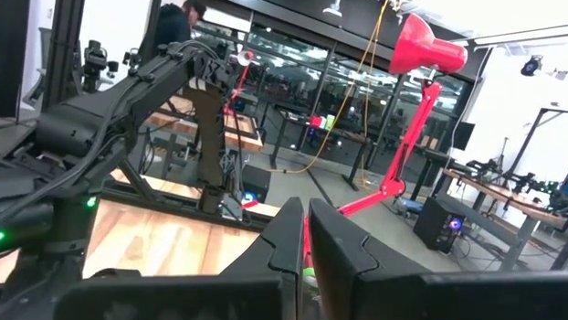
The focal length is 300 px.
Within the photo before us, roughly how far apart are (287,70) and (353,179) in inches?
79.13

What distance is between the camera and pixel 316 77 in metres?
4.59

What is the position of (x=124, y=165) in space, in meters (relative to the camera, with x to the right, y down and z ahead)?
(-0.354, 0.013, 0.658)

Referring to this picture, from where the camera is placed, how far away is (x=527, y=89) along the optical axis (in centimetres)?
406.9

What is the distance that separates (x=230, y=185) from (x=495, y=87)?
5067 mm

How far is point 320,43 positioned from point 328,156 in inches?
69.54

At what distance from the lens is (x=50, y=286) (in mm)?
283

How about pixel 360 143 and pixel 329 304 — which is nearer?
pixel 329 304

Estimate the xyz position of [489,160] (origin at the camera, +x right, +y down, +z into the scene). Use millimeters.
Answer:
(2411, 5, 3451)

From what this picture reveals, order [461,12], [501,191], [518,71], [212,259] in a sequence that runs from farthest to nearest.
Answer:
[518,71] > [461,12] > [501,191] > [212,259]

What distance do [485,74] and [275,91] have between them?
10.629 ft

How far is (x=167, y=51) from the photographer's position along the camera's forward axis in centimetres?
40.5

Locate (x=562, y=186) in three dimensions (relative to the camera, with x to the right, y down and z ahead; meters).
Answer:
(2.676, 0.251, 2.832)

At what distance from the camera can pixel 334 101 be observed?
4.69 meters

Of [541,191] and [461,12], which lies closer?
[541,191]

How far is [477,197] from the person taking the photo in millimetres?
3441

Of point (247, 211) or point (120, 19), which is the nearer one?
point (247, 211)

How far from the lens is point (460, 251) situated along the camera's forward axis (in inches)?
127.30

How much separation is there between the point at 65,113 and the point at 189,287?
327mm

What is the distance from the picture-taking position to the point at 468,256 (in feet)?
10.59

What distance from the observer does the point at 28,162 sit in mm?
270

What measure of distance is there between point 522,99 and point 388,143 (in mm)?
1872

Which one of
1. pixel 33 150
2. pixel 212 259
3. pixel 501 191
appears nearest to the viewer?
pixel 33 150
